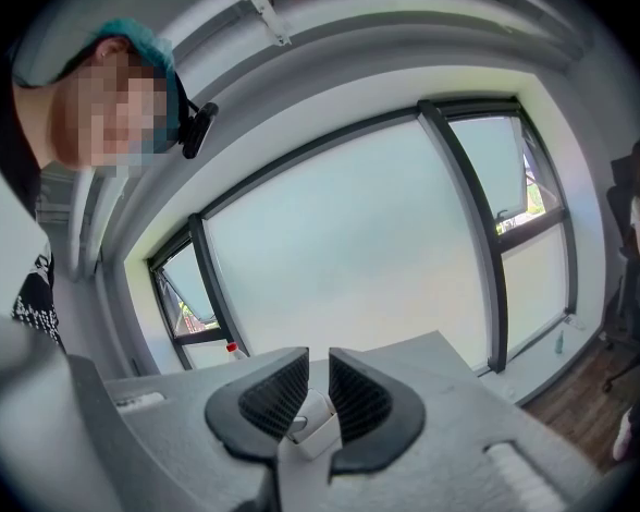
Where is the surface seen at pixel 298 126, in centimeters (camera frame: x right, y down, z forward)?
(-10.1, -63.0, 68.5)

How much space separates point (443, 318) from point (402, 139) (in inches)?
41.30

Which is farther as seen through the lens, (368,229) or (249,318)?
(249,318)

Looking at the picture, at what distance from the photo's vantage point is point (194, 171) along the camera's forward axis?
26.55 inches

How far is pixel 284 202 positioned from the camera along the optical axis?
960 millimetres

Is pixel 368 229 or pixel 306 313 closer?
pixel 368 229

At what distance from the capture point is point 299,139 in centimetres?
78.6

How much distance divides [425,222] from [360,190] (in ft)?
1.27

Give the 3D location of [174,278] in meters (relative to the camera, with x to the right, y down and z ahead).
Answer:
(-1.441, 0.209, 1.303)

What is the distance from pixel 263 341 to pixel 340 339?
53.9 centimetres

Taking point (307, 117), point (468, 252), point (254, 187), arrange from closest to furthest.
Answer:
point (307, 117) → point (468, 252) → point (254, 187)

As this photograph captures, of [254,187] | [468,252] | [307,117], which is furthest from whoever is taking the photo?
[254,187]

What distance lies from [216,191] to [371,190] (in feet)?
3.07

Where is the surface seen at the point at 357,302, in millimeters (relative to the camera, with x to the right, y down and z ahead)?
(210, 257, 881)

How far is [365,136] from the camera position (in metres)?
0.83

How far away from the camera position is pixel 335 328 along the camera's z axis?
915mm

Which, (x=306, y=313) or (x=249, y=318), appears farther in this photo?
(x=249, y=318)

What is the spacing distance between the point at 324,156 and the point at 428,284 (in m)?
0.94

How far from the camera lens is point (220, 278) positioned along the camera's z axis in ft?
3.48

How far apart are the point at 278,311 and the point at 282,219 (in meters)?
0.57

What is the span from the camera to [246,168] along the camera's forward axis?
83.9 centimetres

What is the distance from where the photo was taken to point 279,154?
2.751 ft

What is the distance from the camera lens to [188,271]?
48.34 inches
